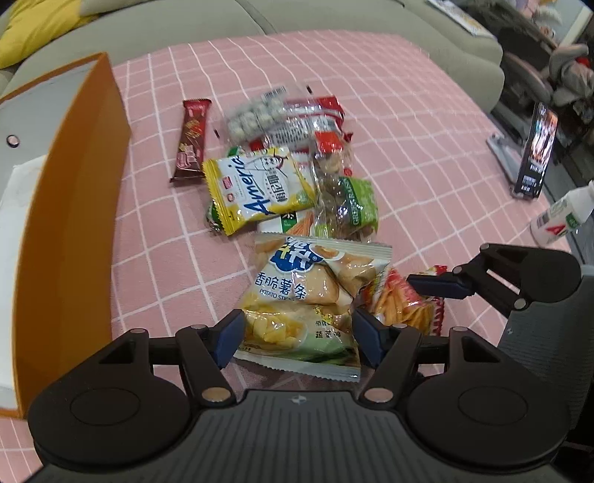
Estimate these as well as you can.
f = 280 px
Prompt: Is the spot at pixel x=369, y=209 in front of the orange box at x=71, y=208, as seen from the camera?
Response: no

Prompt: what depth is the potato-stick bag at x=307, y=297 at
(Unit: meters)
Response: 0.161 m

Prompt: In three-dimensional space, how far apart are the spot at pixel x=394, y=213 and the potato-stick bag at x=307, y=297 (meters)?
Response: 0.154 m

